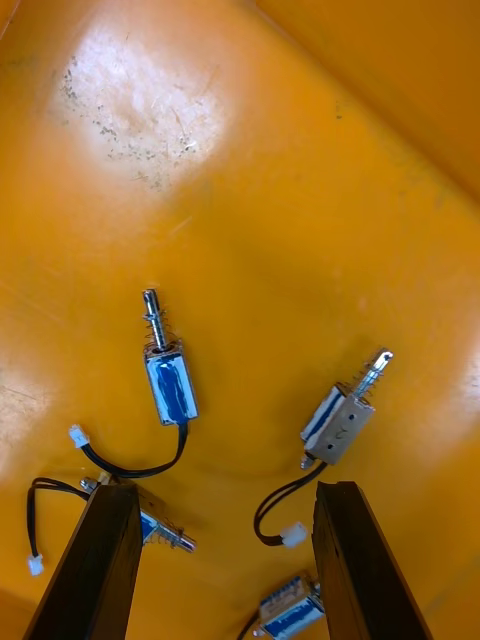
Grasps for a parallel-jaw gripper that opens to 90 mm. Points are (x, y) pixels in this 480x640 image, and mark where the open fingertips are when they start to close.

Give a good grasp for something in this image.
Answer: [[120, 361], [214, 341]]

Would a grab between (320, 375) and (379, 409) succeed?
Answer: Yes

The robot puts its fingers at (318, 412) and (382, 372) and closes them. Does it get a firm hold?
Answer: No

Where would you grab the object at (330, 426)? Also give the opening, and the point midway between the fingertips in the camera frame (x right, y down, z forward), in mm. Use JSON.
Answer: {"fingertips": [[313, 377], [378, 418]], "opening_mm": 36, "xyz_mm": [50, 38, 169]}

